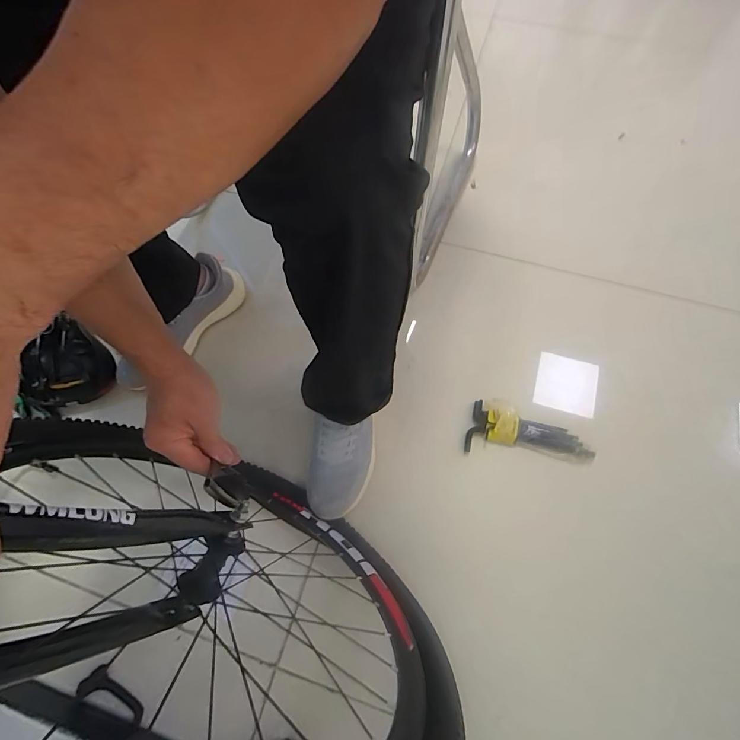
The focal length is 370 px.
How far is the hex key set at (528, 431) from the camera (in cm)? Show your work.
Edge pixels: (463, 444), (594, 452)
True size ≈ 22.0 cm
Size in pixels = √((594 - 463)² + (452 - 444)²) = 131 px
Depth = focal length · true size / size in pixels = 370 · 22.0 / 131 = 62.1 cm
